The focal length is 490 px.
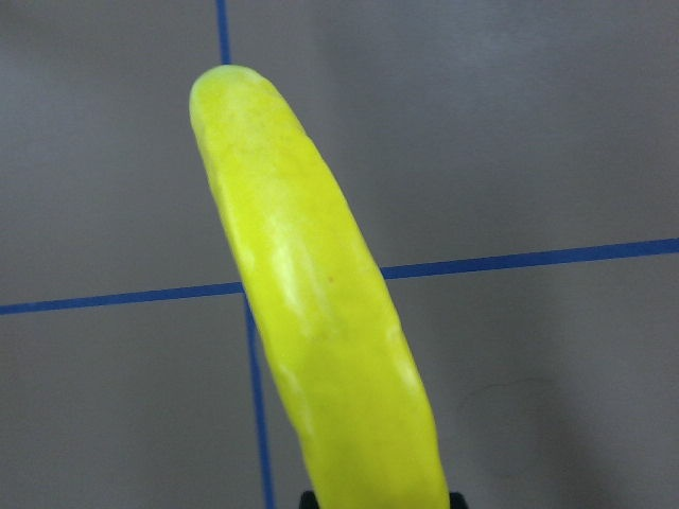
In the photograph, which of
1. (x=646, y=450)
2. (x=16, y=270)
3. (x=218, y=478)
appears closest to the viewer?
(x=646, y=450)

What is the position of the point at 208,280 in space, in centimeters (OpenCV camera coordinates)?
(-12.4, 2.6, 46.1)

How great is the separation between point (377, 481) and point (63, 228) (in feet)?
1.643

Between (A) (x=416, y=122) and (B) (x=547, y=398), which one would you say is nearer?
(B) (x=547, y=398)

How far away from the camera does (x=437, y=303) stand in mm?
393

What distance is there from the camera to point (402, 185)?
406 millimetres

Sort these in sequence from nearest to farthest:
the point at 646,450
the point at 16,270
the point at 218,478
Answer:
the point at 646,450, the point at 218,478, the point at 16,270

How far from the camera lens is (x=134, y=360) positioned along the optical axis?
48.5 cm

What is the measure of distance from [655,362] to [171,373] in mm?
406

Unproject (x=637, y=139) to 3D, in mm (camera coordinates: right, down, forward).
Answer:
(215, -82, 352)

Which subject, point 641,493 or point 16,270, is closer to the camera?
point 641,493

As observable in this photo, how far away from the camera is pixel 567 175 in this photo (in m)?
0.366

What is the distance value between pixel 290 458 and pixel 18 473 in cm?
32.6

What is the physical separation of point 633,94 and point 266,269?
0.337 metres

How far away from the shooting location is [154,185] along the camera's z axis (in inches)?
19.05

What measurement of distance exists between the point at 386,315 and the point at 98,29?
52.3 centimetres

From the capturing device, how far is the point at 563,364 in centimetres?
36.2

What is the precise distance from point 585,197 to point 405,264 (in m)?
0.143

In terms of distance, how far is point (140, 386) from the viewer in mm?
481

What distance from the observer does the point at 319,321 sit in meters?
0.135

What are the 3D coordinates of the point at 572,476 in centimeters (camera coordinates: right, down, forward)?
(17.1, 16.4, 35.8)

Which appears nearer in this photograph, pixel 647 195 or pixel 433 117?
pixel 647 195

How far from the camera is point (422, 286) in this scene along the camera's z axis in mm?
397
